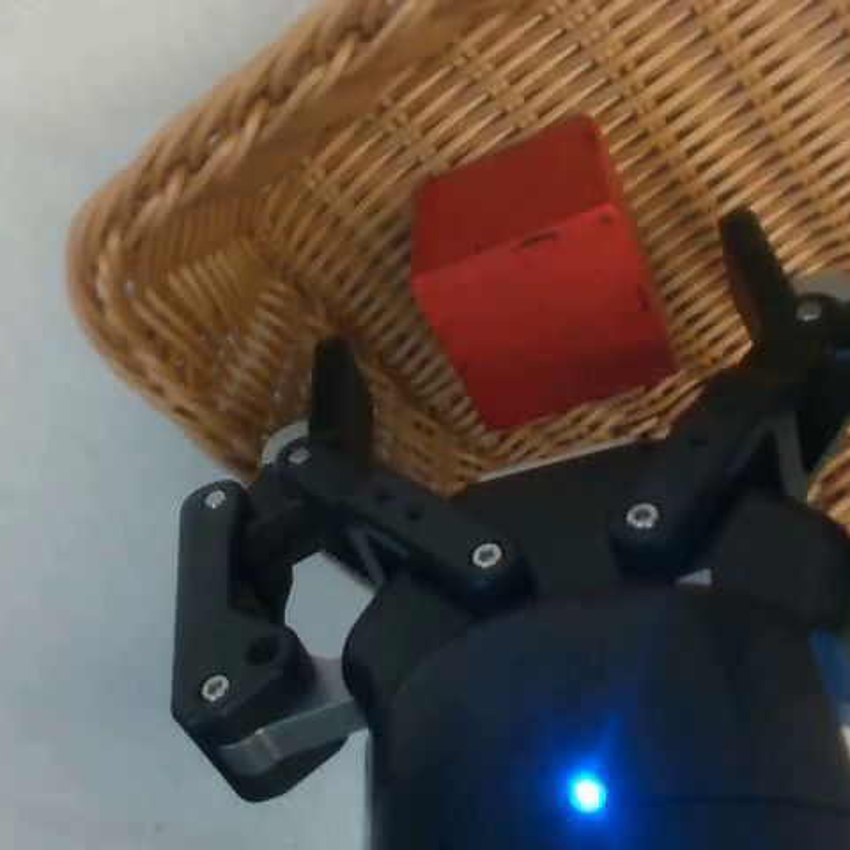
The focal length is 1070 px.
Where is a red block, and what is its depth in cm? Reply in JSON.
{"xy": [533, 287], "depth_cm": 23.9}
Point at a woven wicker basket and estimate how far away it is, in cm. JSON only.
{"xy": [247, 243], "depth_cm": 29.4}
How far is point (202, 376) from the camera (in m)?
0.274
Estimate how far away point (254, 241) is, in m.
0.296
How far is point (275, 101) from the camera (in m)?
0.223
